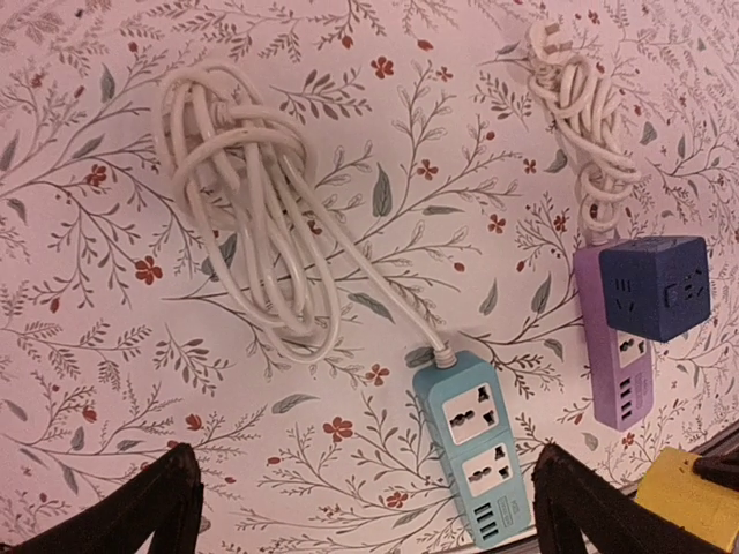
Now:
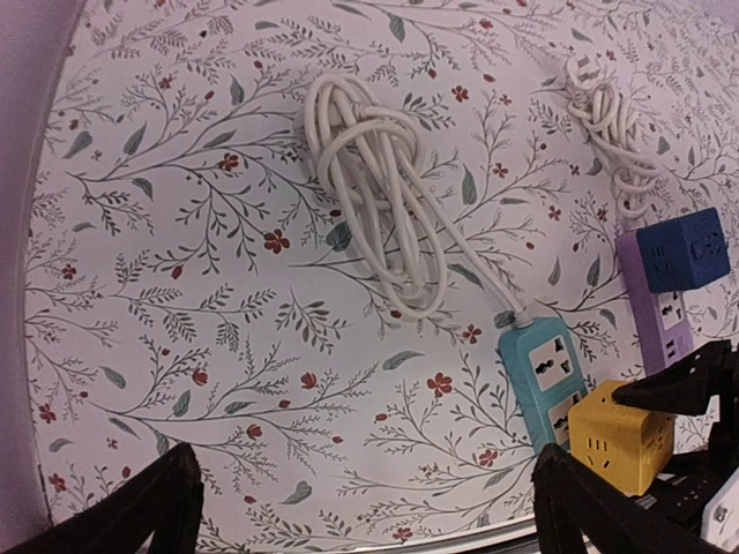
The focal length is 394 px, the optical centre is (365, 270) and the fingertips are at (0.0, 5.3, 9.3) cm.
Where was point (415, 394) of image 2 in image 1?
[309, 438]
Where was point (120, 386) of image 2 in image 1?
[23, 419]
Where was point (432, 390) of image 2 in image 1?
[330, 435]
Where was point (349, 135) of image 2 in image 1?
[203, 152]
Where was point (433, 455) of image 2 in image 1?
[334, 497]
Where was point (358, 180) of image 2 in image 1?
[230, 198]
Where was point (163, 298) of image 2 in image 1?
[45, 333]
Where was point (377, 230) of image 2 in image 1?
[250, 260]
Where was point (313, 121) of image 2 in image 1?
[162, 134]
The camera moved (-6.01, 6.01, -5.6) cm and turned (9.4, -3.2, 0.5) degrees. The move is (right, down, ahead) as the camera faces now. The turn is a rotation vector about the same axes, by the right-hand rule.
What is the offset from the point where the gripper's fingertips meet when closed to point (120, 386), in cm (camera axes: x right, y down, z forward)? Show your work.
In image 1: (23, 419)
Lens distortion: too large to triangulate
Depth: about 25.6 cm
Right of the camera: about -19.0 cm
Down from the camera: about 9.0 cm
From the fingertips = (right, down, depth) - fingertips = (-19.0, 9.0, 25.6) - (0.0, 5.3, 9.3) = (-19.0, 3.7, 16.3) cm
Between the fingers? no
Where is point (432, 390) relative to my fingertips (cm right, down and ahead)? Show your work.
In image 1: (330, 435)
Lens distortion: small
Corrected for the turn = (330, 435) rotated by (-9.4, 3.2, -0.5) degrees = (352, 517)
Disparity in y = 517 - 390 = 127 px
Pixels from centre = 517 - 270 = 247 px
Depth = (focal length * move down - pixels from centre * move ahead) / disparity = (394 * 6.01 - 247 * (-5.6)) / 127 = (2367.94 - (-1383.2)) / 127 = 3751.14 / 127 = 29.5 cm
Right of the camera: about 5.2 cm
Down from the camera: about 9.4 cm
From the fingertips = (right, down, depth) - fingertips = (5.2, 9.4, 29.5) - (0.0, 5.3, 9.3) = (5.2, 4.1, 20.2) cm
Between the fingers? no
